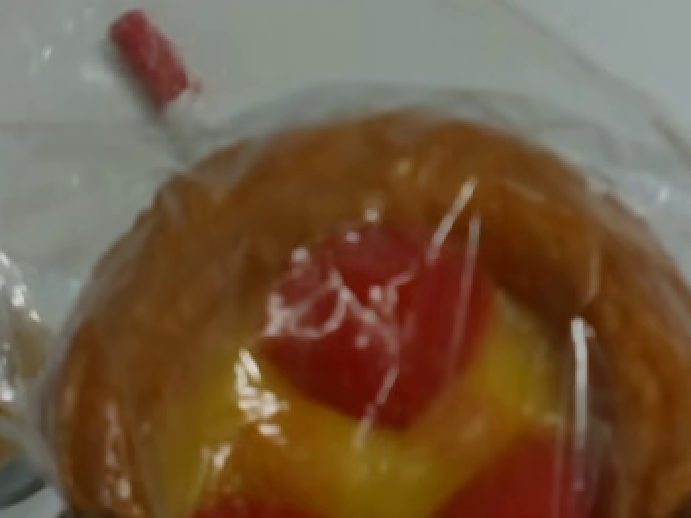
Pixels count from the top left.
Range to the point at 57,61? around 16.8 in
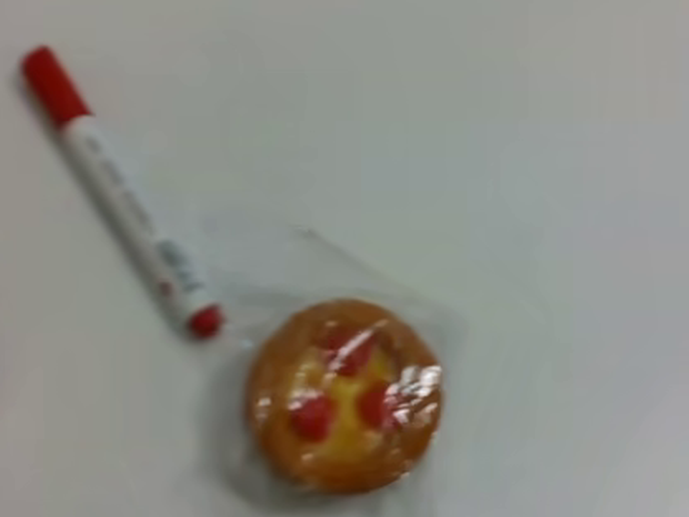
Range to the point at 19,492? around 14.1 in
